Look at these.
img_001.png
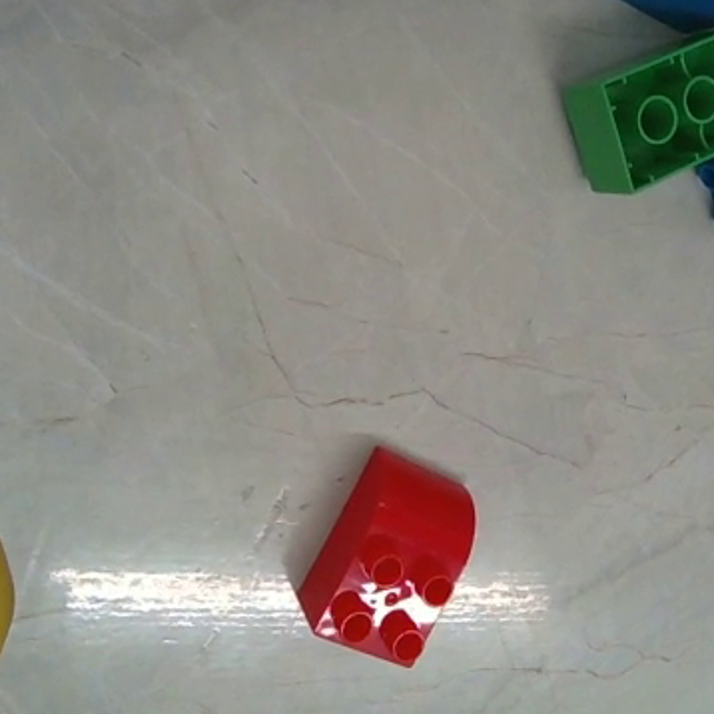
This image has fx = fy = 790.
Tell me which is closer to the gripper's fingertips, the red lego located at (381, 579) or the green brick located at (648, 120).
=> the red lego
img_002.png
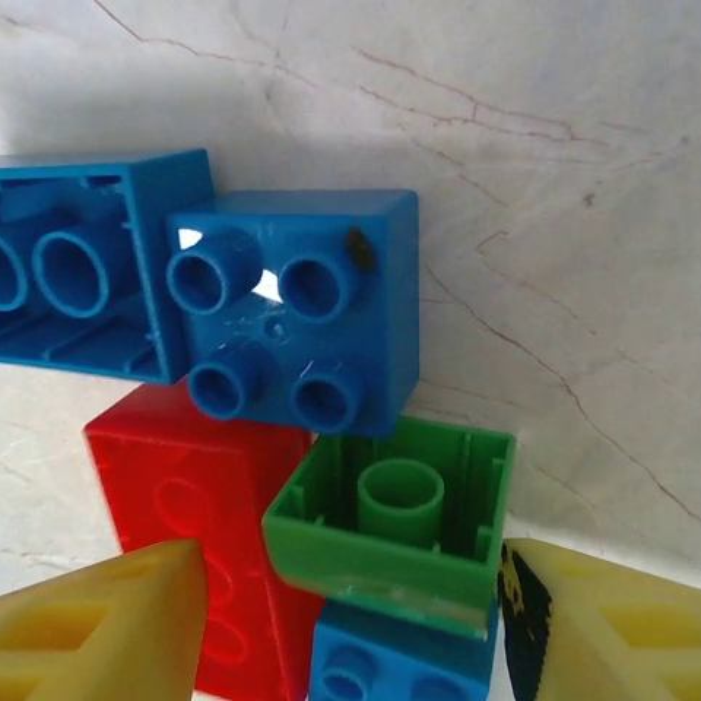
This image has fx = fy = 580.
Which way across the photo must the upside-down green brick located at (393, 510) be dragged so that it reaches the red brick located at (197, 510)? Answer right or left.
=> left
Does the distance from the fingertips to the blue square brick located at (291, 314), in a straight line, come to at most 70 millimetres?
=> yes
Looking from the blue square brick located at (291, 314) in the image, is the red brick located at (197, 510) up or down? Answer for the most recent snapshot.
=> down
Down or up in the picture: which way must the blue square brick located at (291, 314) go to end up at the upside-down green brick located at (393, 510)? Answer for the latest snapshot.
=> down
